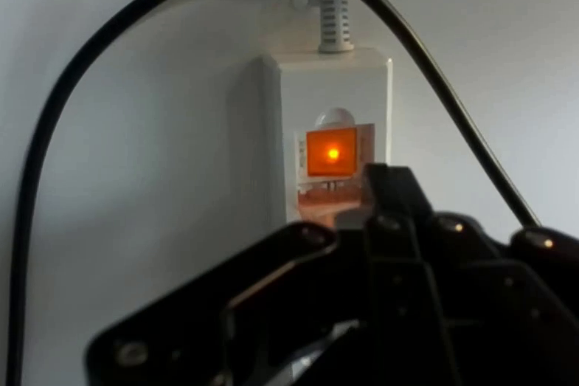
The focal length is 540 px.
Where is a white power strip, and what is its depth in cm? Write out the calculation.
Pixel: (327, 88)
Endpoints: (327, 54), (335, 213)
Span in pixels = √((335 - 327)² + (213 - 54)²) = 159 px
True span ≈ 6.6 cm
Depth = focal length · true span / span in pixels = 540 · 6.6 / 159 = 22.4 cm
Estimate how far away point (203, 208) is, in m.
0.26
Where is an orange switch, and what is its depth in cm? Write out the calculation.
Pixel: (330, 143)
Endpoints: (307, 153), (356, 152)
Span in pixels = √((356 - 307)² + (153 - 152)²) = 49 px
True span ≈ 2.0 cm
Depth = focal length · true span / span in pixels = 540 · 2.0 / 49 = 22.0 cm
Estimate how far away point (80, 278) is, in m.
0.26
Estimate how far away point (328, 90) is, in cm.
21.0
